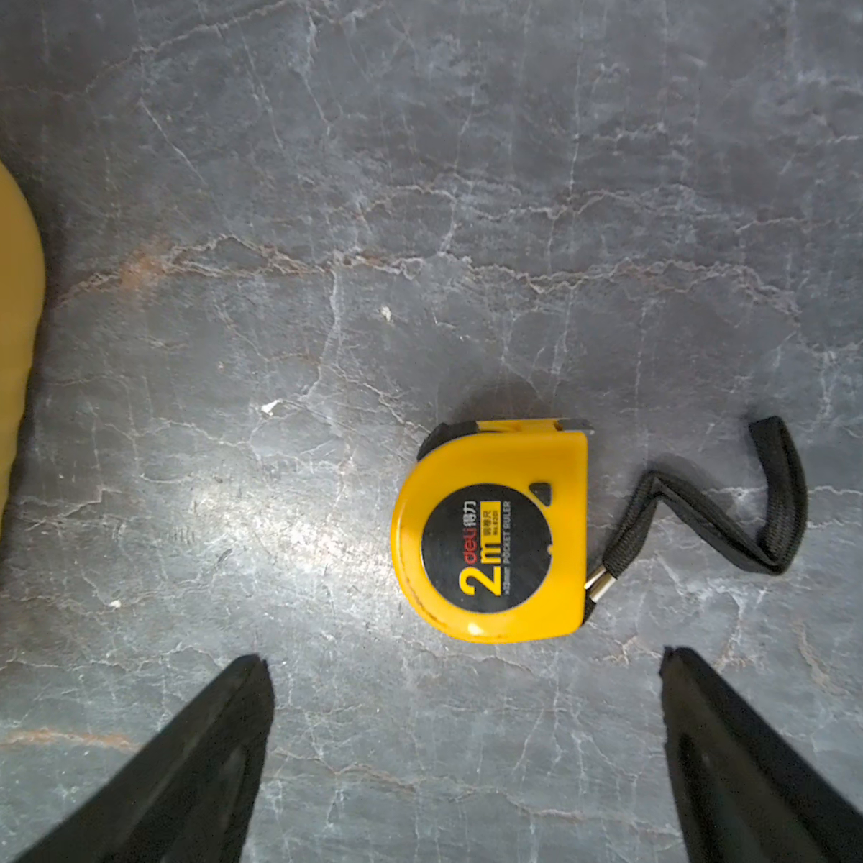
my fingertips and the tape measure: how far apart?
A: 2.4 inches
B: 1.7 inches
Answer: B
